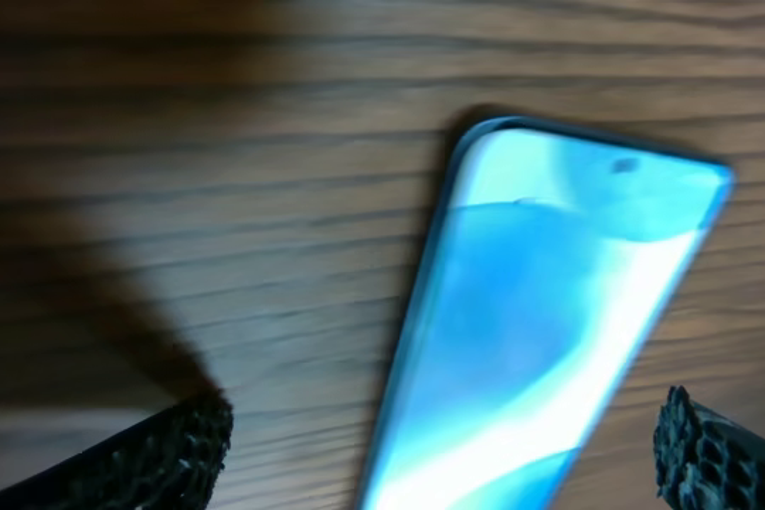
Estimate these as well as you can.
tool tip to the phone at <578, 210>	2 inches
